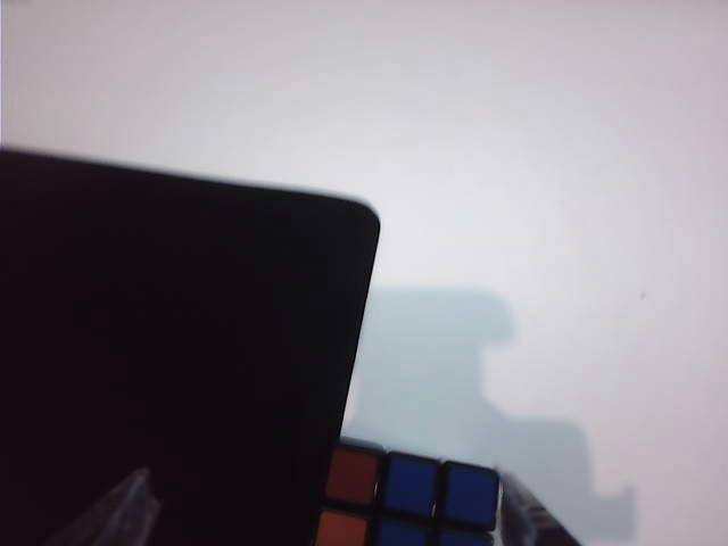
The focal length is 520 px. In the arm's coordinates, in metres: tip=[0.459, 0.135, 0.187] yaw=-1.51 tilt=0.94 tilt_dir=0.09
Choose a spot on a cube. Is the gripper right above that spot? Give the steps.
Cube: pixel (408, 495)
Going straight down, the gripper lands at: (356, 478)
Gap right in the picture ≈ 0.018 m
Gap up in the picture ≈ -0.004 m
Picture right, in the arm's axes = (cos(yaw), sin(yaw)) = (cos(-1.51), sin(-1.51)) = (0.061, -0.998)
Picture up, in the arm's axes = (-sin(yaw), cos(yaw)) = (0.998, 0.061)
Move = gap right * picture right + gap up * picture up = 0.018 * (0.061, -0.998) + (-0.004) * (0.998, 0.061) = (-0.003, -0.018) m
New position = tip + move = (0.459, 0.135) + (-0.003, -0.018) = (0.456, 0.117) m
Length of the move = sqrt((-0.003)^2 + (-0.018)^2) = 0.018 m
Lined up (within 0.02 m)? 0.018 < 0.02, so yes
